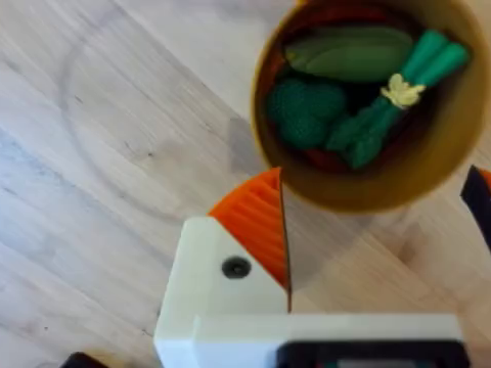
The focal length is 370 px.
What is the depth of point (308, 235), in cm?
33.9
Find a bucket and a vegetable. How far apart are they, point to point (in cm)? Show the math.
Bucket: at (370, 102), depth ≈ 27.5 cm
Vegetable: at (390, 92), depth ≈ 25.5 cm
Difference across the image ≈ 0.9 cm
Depth difference = 27.5 - 25.5 = 2.0 cm
Total distance = √(difference across the image² + depth difference²) = √(0.9² + 2.0²) = 2.2 cm
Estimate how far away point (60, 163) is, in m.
0.308
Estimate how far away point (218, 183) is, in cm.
32.0
